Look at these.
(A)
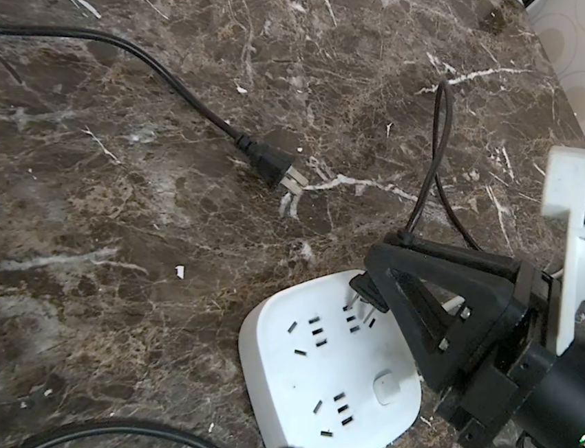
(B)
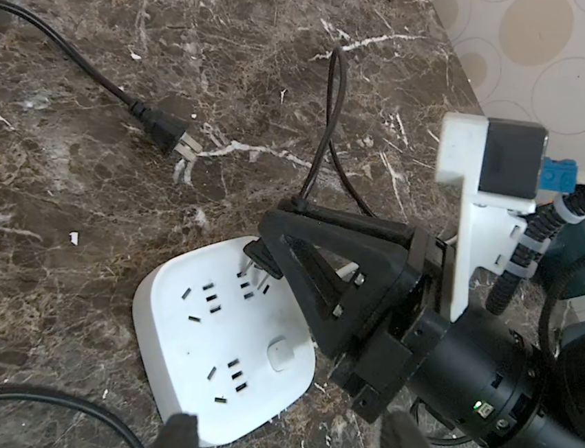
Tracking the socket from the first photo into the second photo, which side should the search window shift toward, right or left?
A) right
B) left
B
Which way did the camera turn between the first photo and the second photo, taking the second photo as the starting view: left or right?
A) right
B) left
B
